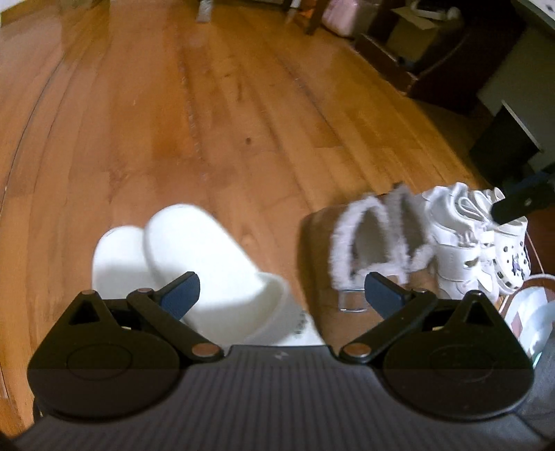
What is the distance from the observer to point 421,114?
0.67 m

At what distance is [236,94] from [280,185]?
0.22 m

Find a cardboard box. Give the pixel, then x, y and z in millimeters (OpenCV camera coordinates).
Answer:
(416, 38), at (487, -656, 669)

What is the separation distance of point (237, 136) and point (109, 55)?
0.43 meters

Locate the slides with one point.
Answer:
[180, 264]

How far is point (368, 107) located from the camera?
22.07 inches

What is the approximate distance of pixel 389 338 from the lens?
0.202 ft

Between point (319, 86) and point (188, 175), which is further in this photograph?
point (319, 86)

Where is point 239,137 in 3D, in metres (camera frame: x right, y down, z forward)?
(-0.065, -0.122, 0.370)

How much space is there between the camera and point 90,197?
24.9 centimetres

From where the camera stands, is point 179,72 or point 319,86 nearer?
point 179,72

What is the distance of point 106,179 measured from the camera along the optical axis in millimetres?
267

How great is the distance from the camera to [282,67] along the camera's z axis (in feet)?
1.77

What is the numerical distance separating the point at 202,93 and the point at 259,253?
0.31m

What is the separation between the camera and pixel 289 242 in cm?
30.2

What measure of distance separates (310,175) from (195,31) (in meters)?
0.59

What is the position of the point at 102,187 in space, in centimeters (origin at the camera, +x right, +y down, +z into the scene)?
(-22.5, -3.8, 26.0)

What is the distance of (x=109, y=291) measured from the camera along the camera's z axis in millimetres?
201

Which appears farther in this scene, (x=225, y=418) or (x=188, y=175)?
(x=188, y=175)
